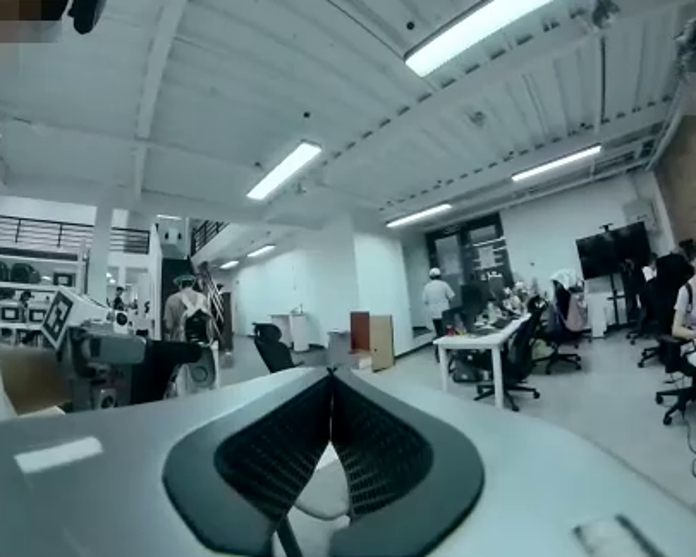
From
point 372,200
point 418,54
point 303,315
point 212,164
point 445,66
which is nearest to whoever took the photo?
point 418,54

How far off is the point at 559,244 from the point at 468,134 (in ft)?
10.102

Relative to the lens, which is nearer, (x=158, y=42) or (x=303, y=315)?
(x=158, y=42)

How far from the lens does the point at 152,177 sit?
2.636 metres

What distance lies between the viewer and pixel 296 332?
16.740 feet

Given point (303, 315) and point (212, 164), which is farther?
point (303, 315)

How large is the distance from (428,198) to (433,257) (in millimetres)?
1820

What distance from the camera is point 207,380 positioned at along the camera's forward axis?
240.8 centimetres

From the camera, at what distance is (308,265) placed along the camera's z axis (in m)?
5.274

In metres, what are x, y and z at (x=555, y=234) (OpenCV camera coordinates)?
(3.864, -0.687, 4.076)

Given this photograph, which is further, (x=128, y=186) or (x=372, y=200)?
(x=372, y=200)

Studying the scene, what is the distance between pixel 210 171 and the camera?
9.101 ft

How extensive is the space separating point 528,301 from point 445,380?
3.616 ft

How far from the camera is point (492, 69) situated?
1.493 m

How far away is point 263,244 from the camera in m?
5.422

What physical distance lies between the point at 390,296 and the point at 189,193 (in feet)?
12.632

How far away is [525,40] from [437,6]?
0.822m

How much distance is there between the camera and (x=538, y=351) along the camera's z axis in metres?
3.435

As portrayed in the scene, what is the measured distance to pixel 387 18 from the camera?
1150mm

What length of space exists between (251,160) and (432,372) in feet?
12.618

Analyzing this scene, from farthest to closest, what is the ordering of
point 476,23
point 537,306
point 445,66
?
point 537,306 > point 445,66 > point 476,23

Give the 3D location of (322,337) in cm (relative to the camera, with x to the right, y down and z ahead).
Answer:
(-49.1, 115.4, 501.7)

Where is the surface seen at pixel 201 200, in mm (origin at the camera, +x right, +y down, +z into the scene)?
(-2255, -1158, 3521)
